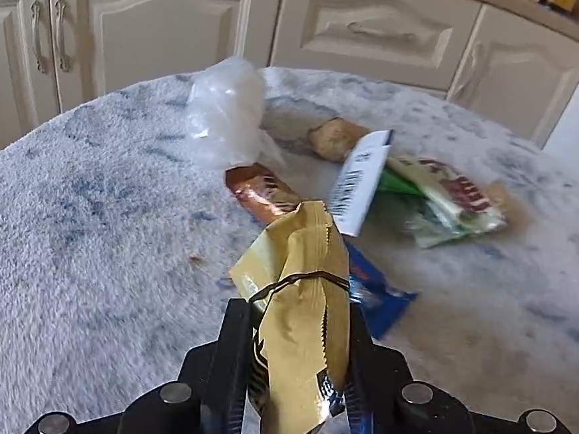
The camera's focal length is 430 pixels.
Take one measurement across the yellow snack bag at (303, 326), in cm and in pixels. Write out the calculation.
Real size: about 2.5 cm
Edges: (252, 334), (350, 319)
Size in the image = sqrt((350 - 252)^2 + (334 - 319)^2) = 99 px
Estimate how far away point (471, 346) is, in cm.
18.4
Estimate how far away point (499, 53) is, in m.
0.799
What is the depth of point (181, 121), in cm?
27.3
